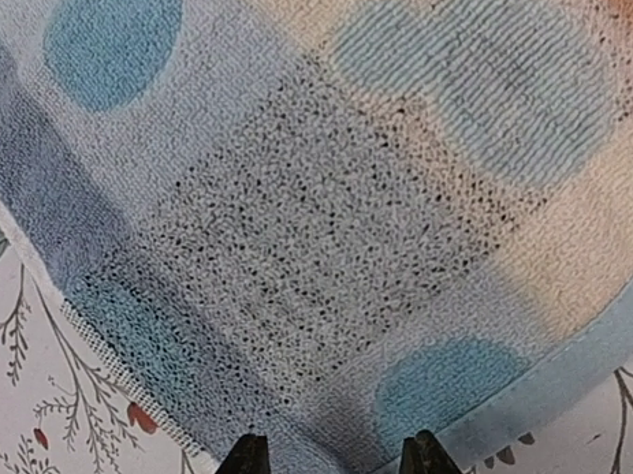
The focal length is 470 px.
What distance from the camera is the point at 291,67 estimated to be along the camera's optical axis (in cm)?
10.1

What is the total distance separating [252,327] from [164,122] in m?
0.055

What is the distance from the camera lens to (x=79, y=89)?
0.375ft

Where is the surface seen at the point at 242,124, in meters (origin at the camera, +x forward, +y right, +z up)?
(0.105, -0.017, 0.026)

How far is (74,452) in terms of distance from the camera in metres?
0.139

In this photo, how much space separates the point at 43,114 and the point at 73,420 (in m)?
0.100

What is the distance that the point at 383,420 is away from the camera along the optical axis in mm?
109

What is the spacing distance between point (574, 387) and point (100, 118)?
140 millimetres

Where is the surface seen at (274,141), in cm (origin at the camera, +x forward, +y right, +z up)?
(10.4, -1.0, 2.2)

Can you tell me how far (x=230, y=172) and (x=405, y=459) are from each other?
7.9cm

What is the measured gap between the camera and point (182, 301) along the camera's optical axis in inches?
4.59

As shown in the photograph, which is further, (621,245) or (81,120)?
(81,120)

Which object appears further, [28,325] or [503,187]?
[28,325]

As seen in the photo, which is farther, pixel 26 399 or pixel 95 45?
pixel 26 399

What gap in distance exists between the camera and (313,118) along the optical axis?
10.1cm

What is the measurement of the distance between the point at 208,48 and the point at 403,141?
0.170 ft

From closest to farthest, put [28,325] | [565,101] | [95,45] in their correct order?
[565,101], [95,45], [28,325]

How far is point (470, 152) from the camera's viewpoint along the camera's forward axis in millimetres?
95

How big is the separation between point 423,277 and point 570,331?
1.50 inches

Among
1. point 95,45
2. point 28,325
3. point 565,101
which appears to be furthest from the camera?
point 28,325

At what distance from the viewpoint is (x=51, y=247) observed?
0.411 ft

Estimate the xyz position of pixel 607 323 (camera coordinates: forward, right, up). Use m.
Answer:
(0.094, 0.068, -0.021)

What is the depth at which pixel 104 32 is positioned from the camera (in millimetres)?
110
